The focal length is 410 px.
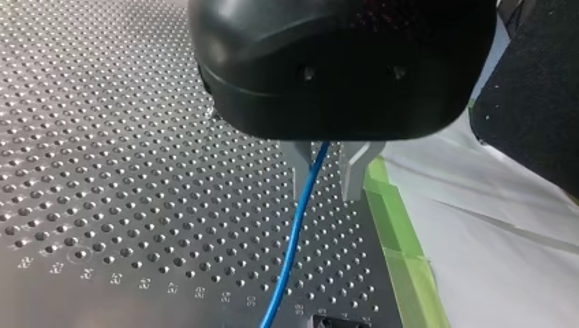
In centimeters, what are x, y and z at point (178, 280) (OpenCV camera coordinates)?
(-8.9, 7.9, 31.8)

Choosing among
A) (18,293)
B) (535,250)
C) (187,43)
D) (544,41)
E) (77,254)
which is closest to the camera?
(18,293)

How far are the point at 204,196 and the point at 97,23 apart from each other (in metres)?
0.37

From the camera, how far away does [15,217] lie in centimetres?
31.1

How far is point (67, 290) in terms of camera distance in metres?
0.28

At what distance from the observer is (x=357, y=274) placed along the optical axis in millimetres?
388

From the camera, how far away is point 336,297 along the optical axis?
359mm

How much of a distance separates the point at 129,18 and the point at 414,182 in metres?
0.50

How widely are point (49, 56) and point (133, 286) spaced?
0.34 m

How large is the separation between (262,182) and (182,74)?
22.7 centimetres

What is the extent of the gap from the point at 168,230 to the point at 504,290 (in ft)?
1.17

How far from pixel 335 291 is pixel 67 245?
21.8 cm

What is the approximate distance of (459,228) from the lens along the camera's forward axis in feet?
1.69

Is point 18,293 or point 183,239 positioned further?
point 183,239

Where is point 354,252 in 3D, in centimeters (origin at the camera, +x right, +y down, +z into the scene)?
(6.0, 7.4, 41.1)

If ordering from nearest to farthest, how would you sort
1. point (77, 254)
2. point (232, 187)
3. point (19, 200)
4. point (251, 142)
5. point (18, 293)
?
point (18, 293)
point (77, 254)
point (19, 200)
point (232, 187)
point (251, 142)

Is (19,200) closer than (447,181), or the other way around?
(19,200)

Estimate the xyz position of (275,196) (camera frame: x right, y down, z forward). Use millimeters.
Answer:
(-20, 20, 435)

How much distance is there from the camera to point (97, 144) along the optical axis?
1.332 feet

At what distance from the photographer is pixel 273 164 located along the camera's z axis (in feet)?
1.57

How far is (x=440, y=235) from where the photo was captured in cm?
48.9

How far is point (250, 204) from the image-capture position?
41.2cm

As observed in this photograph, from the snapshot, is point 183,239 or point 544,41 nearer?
point 183,239
